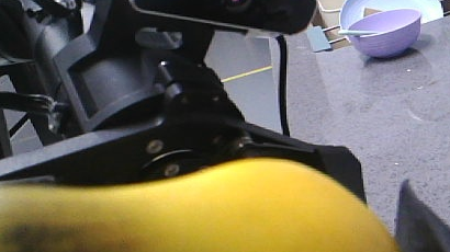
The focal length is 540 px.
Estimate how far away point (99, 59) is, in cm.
20.4
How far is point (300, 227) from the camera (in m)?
0.071
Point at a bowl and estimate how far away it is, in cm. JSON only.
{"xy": [397, 27], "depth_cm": 90.8}
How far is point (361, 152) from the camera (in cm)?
66.1
